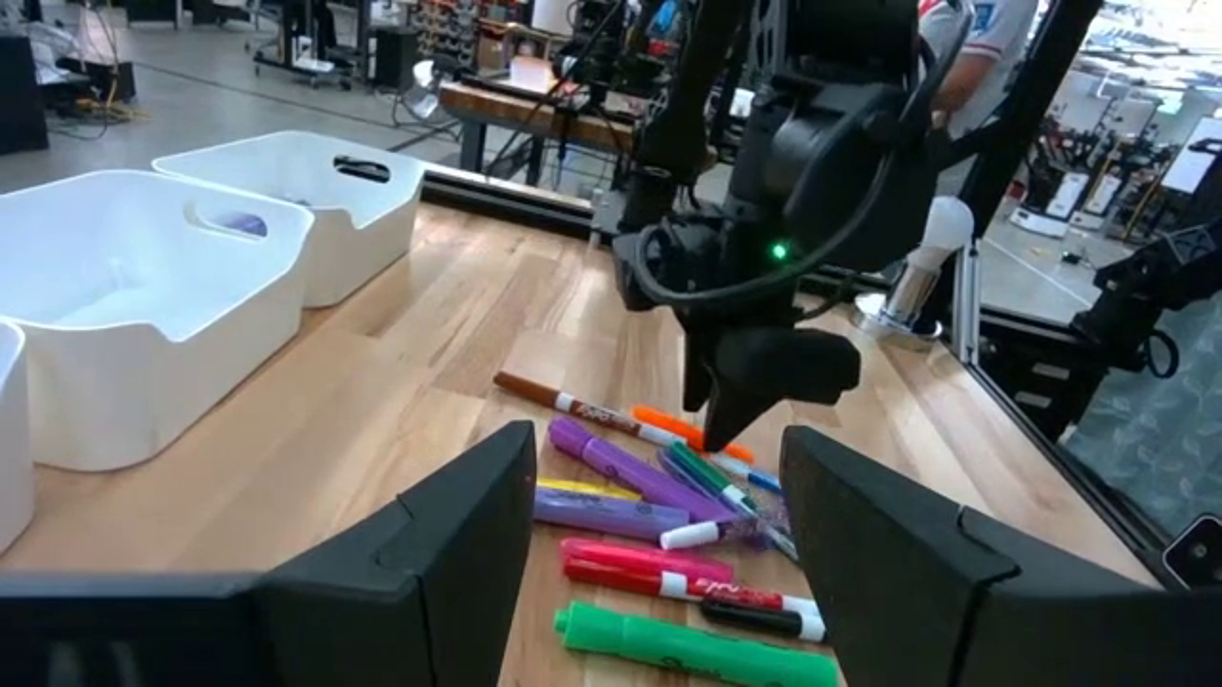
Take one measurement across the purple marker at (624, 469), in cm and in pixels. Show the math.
Actual size ≈ 11.2 cm
Edges: (548, 426), (714, 520)
Apparent size = √((714 - 548)² + (520 - 426)²) = 191 px
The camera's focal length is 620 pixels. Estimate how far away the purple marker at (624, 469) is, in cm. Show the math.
Distance = focal length · actual size / apparent size = 620 · 11.2 / 191 = 36.4 cm
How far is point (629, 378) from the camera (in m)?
0.476
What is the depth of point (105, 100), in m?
3.489
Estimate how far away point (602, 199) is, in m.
0.768
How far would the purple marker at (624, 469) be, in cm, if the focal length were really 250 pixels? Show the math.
Distance = focal length · actual size / apparent size = 250 · 11.2 / 191 = 14.7 cm
